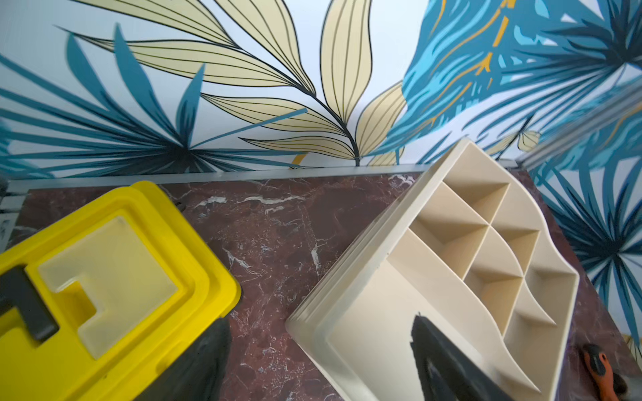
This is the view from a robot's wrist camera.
Q: whats the distance gripper tips -> the yellow toolbox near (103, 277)
(Unit: m)
A: 0.217 metres
